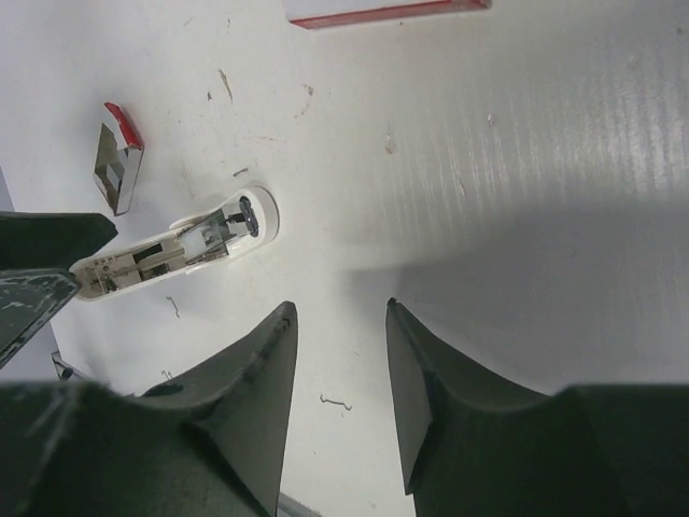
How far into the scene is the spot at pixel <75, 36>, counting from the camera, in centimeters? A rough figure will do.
30 centimeters
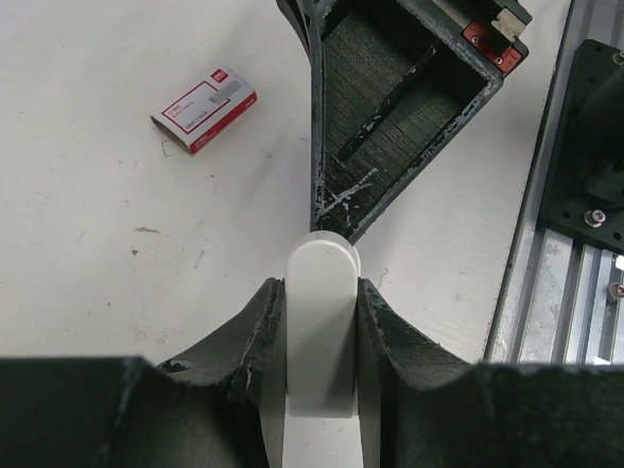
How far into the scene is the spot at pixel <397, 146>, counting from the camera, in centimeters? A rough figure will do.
15 centimeters
